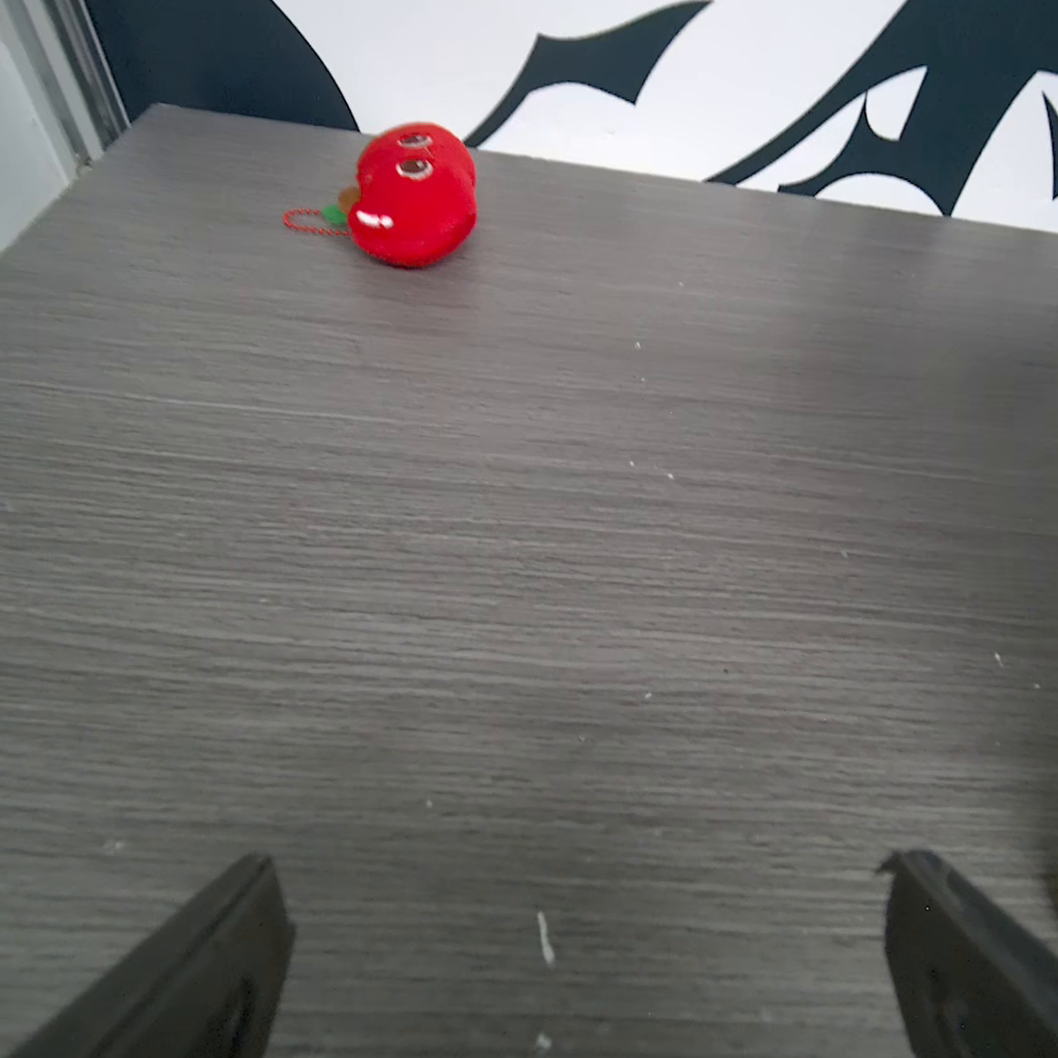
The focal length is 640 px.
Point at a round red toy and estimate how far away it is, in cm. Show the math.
Position in the image: (414, 212)
Opposite edges: (387, 261), (443, 128)
Apparent span = √((443 − 387)² + (261 − 128)²) = 144 px
Actual span ≈ 6.5 cm
Depth = focal length × actual span / apparent span = 640 × 6.5 / 144 = 28.9 cm
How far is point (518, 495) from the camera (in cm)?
22.3
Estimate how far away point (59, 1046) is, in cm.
6.1
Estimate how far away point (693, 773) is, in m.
0.17
